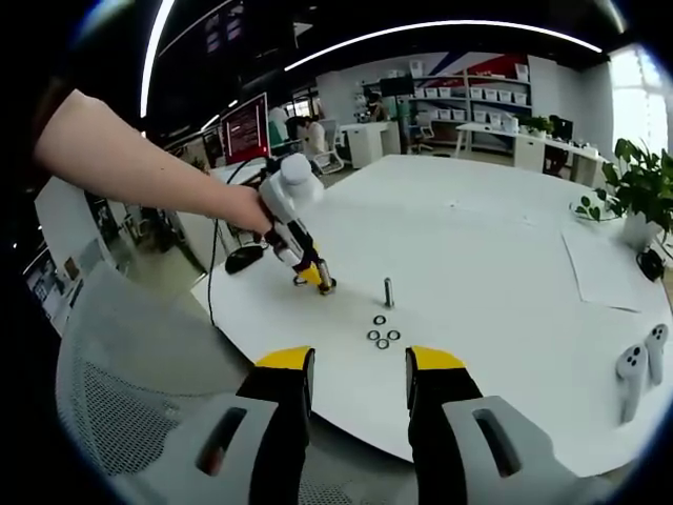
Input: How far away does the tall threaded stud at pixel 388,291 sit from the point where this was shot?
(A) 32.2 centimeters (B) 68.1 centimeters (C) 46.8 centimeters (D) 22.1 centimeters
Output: A
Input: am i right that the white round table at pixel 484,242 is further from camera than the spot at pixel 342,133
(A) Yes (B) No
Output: B
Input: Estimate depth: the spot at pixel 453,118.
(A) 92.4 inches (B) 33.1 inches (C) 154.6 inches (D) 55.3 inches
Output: C
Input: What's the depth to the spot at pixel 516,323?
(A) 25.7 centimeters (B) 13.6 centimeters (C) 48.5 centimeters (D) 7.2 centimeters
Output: A
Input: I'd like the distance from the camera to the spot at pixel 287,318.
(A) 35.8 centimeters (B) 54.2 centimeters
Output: A
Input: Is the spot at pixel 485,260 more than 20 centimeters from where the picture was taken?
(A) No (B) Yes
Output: B
